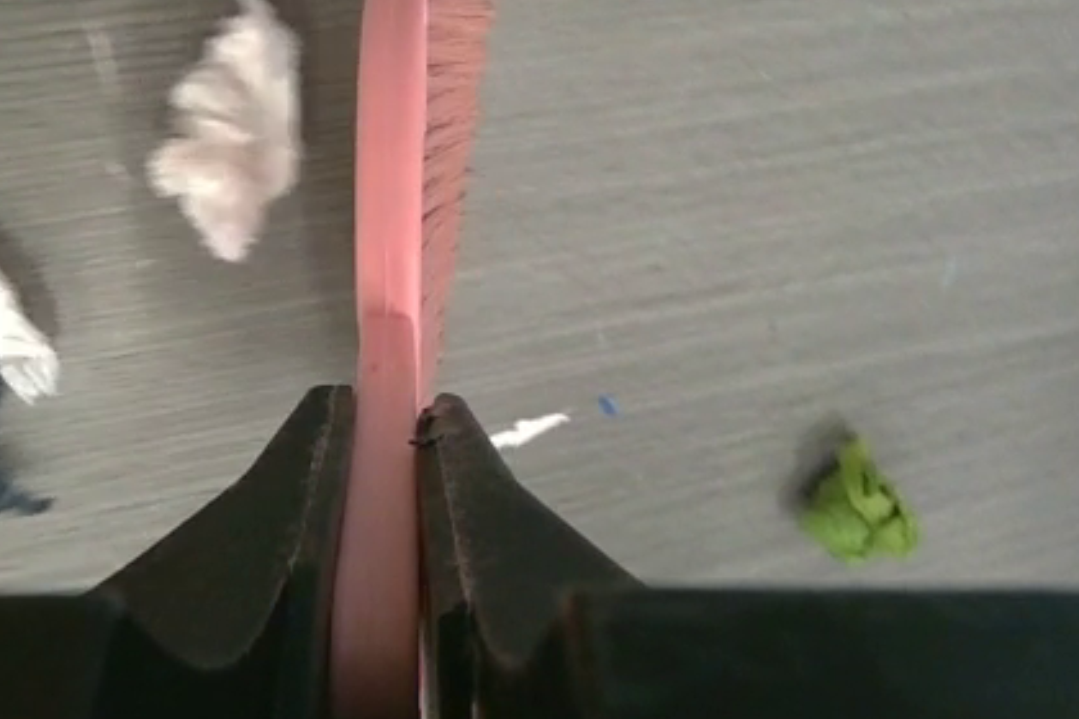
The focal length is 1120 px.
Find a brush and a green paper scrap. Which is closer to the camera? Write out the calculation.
Brush: at (409, 50), depth ≈ 17.1 cm
Green paper scrap: at (856, 519), depth ≈ 33.1 cm
Depths: 17.1 < 33.1
Answer: brush
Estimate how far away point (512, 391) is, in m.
0.304
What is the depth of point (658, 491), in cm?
33.2
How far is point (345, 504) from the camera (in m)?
0.112
